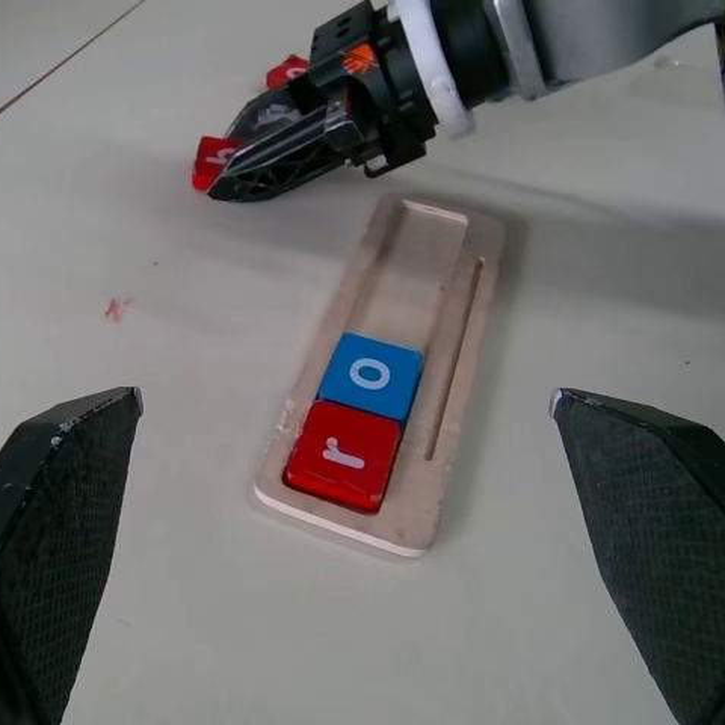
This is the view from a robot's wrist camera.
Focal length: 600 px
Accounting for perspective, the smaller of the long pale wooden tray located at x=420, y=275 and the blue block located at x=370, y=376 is the blue block.
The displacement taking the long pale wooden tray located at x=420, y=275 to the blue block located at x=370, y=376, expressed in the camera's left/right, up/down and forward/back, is 27 millimetres to the left, 42 millimetres down and 43 millimetres back.
